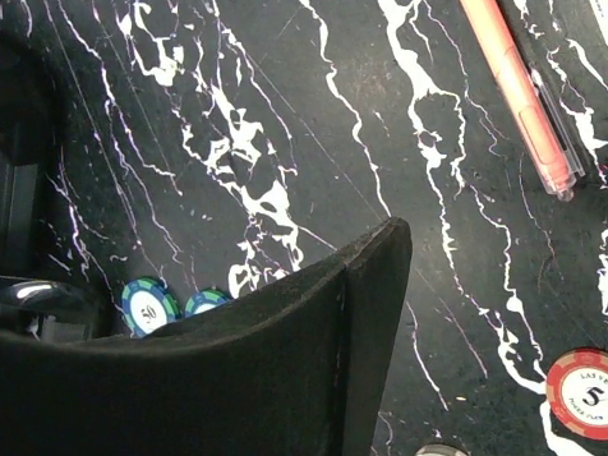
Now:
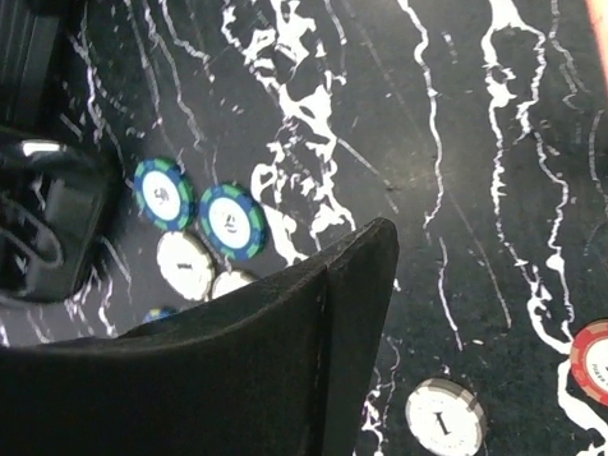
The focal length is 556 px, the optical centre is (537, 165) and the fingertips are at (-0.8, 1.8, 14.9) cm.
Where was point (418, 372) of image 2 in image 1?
[411, 442]
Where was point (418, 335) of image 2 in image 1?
[404, 403]
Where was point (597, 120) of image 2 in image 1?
[520, 163]
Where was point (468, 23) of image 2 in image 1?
[393, 98]
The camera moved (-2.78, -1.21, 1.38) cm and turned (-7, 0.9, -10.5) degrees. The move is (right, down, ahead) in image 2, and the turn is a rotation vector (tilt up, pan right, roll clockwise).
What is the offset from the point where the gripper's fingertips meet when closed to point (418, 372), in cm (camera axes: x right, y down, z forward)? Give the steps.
Same point in image 1: (411, 442)
Lens distortion: small
Without the rotation = (411, 442) rotated by (7, -0.9, 10.5) degrees = (368, 336)
Shift in x = 368 − 418 = -50 px
Pixels from centre = 368 − 537 = -169 px
Depth = (focal length × move right − pixels from centre × move ahead) ÷ shift = (556 × (-2.78) − (-169) × 1.38) ÷ (-50) = (-1545.68 − (-233.22)) ÷ (-50) = -1312.46 ÷ (-50) = 26.2 cm
Right of the camera = (x − centre x) × depth ÷ focal length = (418 − 537) × 26.2 ÷ 556 = -5.6 cm
Down from the camera = (y − centre y) × depth ÷ focal length = (372 − 165) × 26.2 ÷ 556 = 9.8 cm
Offset = (right, down, depth) − fingertips = (-5.6, 9.8, 26.2) − (-0.8, 1.8, 14.9) = (-4.8, 8.0, 11.3) cm
Between the fingers? no
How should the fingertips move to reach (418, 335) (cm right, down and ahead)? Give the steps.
Same point in image 1: (404, 403)
Lens distortion: small
Without the rotation = (404, 403) rotated by (7, -0.9, 10.5) degrees = (367, 300)
Shift in x = 367 − 418 = -51 px
Pixels from centre = 367 − 537 = -170 px
Depth = (focal length × move right − pixels from centre × move ahead) ÷ shift = (556 × (-2.78) − (-170) × 1.38) ÷ (-51) = (-1545.68 − (-234.6)) ÷ (-51) = -1311.08 ÷ (-51) = 25.7 cm
Right of the camera = (x − centre x) × depth ÷ focal length = (418 − 537) × 25.7 ÷ 556 = -5.5 cm
Down from the camera = (y − centre y) × depth ÷ focal length = (335 − 165) × 25.7 ÷ 556 = 7.9 cm
Offset = (right, down, depth) − fingertips = (-5.5, 7.9, 25.7) − (-0.8, 1.8, 14.9) = (-4.7, 6.1, 10.8) cm
Between the fingers? no
